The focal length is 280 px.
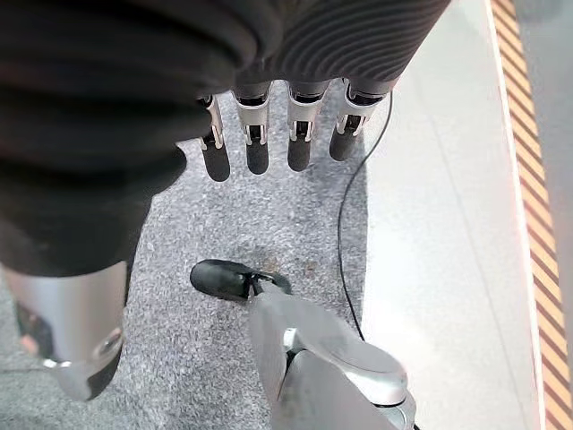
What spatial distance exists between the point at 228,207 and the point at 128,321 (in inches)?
11.01

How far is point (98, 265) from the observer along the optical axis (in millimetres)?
57

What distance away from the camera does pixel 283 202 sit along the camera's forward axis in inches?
23.71

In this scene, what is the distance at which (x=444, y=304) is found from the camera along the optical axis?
0.64 meters

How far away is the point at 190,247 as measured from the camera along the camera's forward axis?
0.55 m

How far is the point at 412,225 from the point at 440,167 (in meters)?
0.17

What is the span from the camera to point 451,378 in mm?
630

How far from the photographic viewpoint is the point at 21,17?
0.124 ft

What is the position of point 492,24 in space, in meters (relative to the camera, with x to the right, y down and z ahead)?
(0.635, -0.604, 0.817)

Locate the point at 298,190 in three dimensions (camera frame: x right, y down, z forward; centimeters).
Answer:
(5.2, -8.8, 61.4)

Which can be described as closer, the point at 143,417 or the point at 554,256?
the point at 143,417

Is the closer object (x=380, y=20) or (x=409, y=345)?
(x=380, y=20)

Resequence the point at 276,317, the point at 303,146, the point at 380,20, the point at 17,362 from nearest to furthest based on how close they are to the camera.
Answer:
the point at 380,20, the point at 303,146, the point at 276,317, the point at 17,362

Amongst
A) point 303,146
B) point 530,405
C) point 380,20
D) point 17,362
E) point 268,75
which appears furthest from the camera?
point 530,405

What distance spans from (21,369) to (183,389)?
0.28 m

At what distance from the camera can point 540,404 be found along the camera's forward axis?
2.136 ft

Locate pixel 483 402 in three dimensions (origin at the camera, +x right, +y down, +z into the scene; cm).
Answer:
(46.9, 38.5, 63.9)

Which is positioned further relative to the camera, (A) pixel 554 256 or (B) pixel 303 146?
(A) pixel 554 256

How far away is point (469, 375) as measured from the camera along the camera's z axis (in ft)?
2.09

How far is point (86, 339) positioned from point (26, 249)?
30 mm

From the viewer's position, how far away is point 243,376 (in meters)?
0.55
